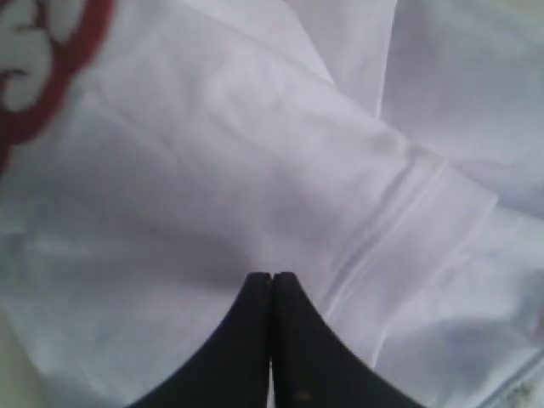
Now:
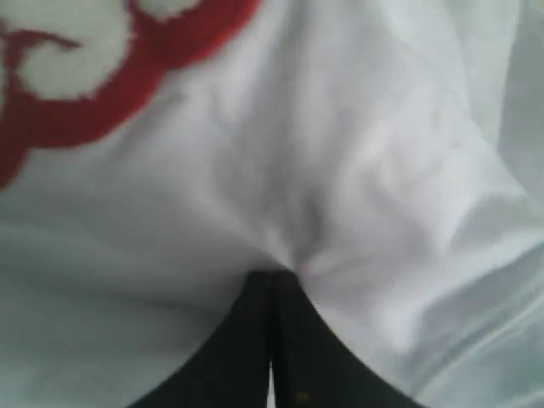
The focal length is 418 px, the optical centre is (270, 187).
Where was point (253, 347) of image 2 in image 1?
on the gripper
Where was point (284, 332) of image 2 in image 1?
on the gripper
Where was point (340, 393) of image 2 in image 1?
on the gripper
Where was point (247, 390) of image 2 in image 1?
on the gripper
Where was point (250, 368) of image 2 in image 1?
on the gripper
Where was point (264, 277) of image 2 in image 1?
on the gripper
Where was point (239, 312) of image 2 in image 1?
on the gripper
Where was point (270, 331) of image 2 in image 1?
on the gripper
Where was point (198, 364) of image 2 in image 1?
on the gripper
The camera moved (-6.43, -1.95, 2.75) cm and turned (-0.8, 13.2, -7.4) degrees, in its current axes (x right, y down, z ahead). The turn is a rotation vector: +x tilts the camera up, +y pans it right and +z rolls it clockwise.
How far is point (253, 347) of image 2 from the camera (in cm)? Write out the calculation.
Same point in image 1: it moves with the camera, so can't triangulate
Depth by eye ≈ 7.9 cm
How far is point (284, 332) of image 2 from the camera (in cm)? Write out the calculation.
Same point in image 1: it moves with the camera, so can't triangulate
Depth by eye ≈ 8.5 cm
